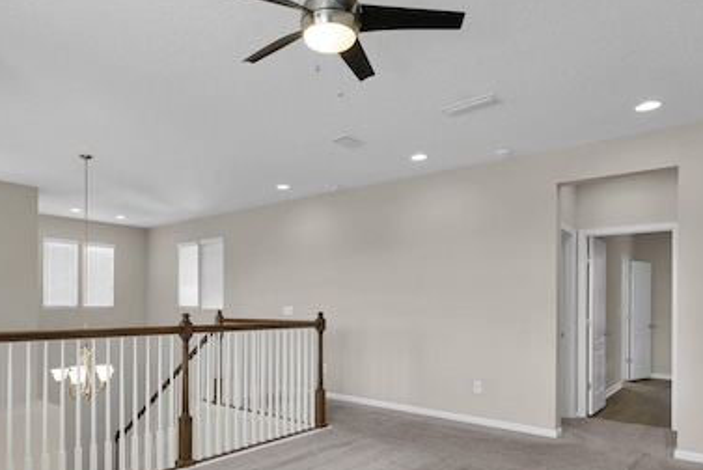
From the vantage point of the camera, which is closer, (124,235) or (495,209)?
(495,209)

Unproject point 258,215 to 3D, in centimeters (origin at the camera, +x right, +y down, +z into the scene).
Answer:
(-149, -28, 745)

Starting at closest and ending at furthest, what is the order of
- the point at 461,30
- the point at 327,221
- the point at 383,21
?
the point at 383,21 → the point at 461,30 → the point at 327,221

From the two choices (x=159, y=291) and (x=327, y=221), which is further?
(x=159, y=291)

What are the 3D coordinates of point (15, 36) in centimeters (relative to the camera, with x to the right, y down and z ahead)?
(-192, -113, 267)

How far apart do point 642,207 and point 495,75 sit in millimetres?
2949

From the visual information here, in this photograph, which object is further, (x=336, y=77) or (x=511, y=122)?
(x=511, y=122)

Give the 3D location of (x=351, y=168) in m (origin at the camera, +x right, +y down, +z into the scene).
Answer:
(-0.05, -0.70, 5.60)

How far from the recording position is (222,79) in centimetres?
332

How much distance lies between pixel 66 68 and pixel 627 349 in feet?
26.6

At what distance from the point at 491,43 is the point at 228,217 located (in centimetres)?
554

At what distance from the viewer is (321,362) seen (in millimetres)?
4794

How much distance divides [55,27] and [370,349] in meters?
4.68

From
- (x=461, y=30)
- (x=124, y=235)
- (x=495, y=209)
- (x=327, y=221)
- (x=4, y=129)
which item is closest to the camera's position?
(x=461, y=30)

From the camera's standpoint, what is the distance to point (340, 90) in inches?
142

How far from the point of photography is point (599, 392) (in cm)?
616

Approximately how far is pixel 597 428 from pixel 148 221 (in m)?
7.25

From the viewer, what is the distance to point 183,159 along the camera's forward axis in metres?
4.97

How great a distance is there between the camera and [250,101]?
370 centimetres

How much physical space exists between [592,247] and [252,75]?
4511mm

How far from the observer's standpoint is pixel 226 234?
7.80m

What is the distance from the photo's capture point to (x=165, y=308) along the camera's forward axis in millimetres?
8519

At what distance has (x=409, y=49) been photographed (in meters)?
3.09
